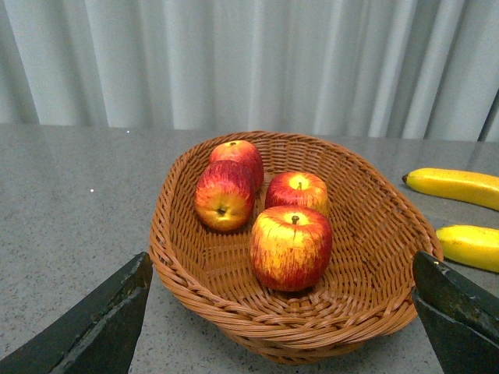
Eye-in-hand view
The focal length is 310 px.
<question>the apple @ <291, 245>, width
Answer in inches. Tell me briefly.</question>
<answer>The estimated width of the apple @ <291, 245> is 2.5 in.</answer>
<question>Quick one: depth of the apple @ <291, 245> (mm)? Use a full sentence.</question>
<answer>Along the camera's viewing axis, the apple @ <291, 245> is 228 mm out.</answer>
